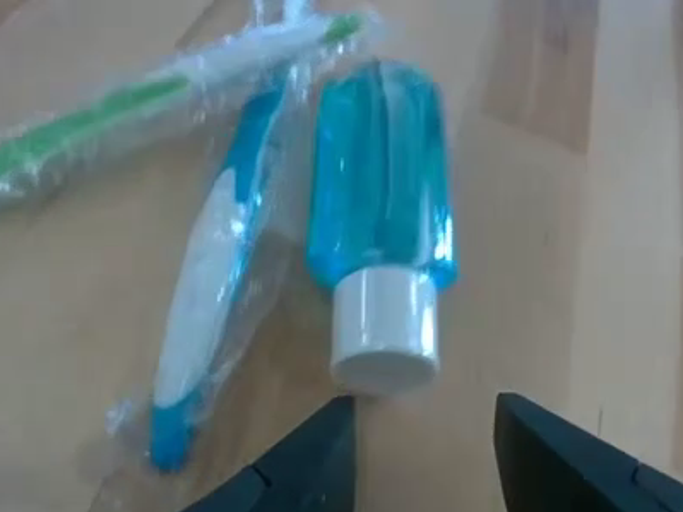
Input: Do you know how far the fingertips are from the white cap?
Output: 1.9 cm
